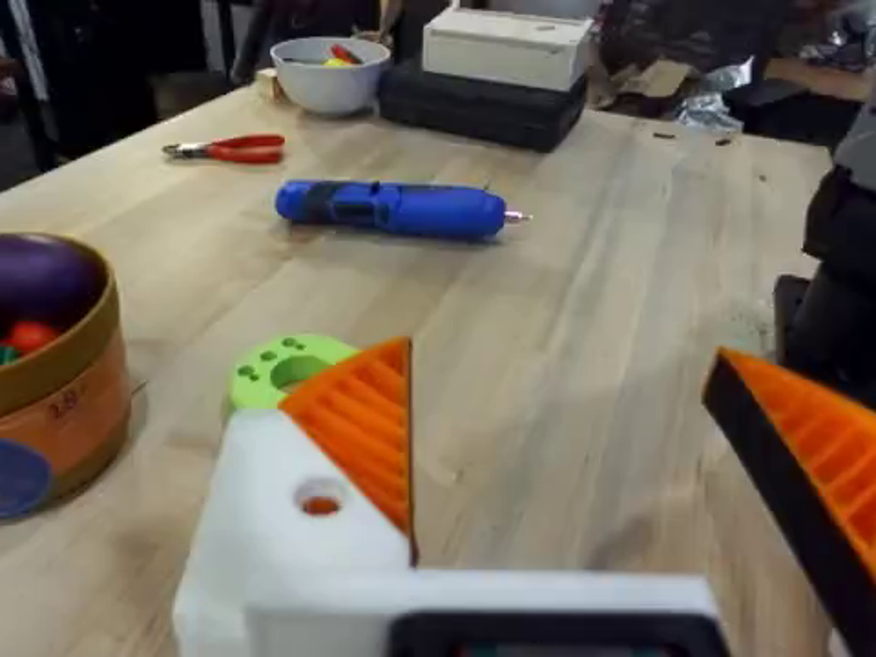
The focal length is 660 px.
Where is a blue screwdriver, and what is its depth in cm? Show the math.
Pixel: (427, 210)
Endpoints: (276, 204), (527, 216)
Size in the image = √((527 - 276)² + (216 - 204)²) = 251 px
True size ≈ 23.8 cm
Depth = focal length × true size / size in the image = 660 × 23.8 / 251 = 62.6 cm
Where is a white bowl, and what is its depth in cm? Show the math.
Pixel: (329, 90)
Endpoints: (278, 75), (380, 75)
Size in the image = 380 - 278 = 102 px
True size ≈ 12.5 cm
Depth = focal length × true size / size in the image = 660 × 12.5 / 102 = 80.9 cm
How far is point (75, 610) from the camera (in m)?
0.301
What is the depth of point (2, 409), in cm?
29.3
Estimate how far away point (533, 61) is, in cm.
78.4
